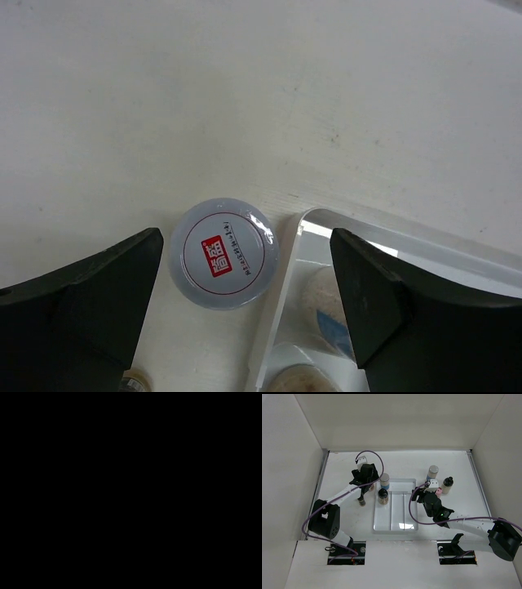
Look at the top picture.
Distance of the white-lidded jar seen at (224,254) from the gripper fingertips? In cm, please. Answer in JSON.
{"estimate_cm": 2.9}
